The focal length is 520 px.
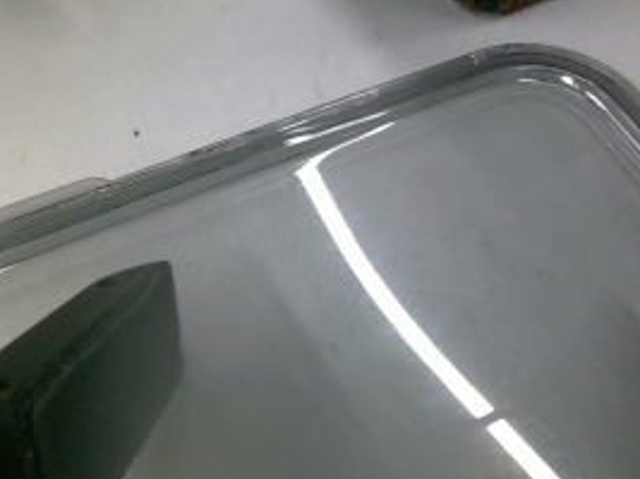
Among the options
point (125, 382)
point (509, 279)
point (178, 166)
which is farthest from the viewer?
point (178, 166)

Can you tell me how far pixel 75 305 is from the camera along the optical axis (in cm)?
7.4

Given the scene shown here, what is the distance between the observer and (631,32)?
137mm

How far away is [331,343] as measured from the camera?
0.10m

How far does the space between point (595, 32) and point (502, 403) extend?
109 mm

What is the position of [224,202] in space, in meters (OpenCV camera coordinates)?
(-0.022, -0.009, 0.124)

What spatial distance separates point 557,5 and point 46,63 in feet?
0.48

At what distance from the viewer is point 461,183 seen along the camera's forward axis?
11.9cm

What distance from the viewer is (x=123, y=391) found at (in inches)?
2.88

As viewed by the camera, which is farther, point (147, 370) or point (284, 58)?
point (284, 58)

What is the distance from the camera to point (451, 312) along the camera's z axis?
10.4 cm

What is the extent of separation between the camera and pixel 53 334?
6.7cm

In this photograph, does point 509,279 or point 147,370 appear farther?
point 509,279

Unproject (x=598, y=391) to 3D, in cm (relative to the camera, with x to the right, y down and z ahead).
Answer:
(5.3, 2.9, 9.3)

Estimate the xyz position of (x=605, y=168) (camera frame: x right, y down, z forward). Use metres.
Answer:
(0.068, -0.017, 0.116)

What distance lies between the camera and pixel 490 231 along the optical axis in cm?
11.2

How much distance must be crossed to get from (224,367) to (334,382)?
2.2 centimetres

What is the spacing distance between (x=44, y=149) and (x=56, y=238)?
0.095 ft

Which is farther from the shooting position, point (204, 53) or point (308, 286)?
point (204, 53)

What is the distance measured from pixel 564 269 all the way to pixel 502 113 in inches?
1.75

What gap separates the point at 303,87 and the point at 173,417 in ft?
0.28

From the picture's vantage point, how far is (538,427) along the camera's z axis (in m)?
0.09

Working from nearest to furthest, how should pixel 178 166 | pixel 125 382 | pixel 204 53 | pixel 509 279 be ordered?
pixel 125 382
pixel 509 279
pixel 178 166
pixel 204 53
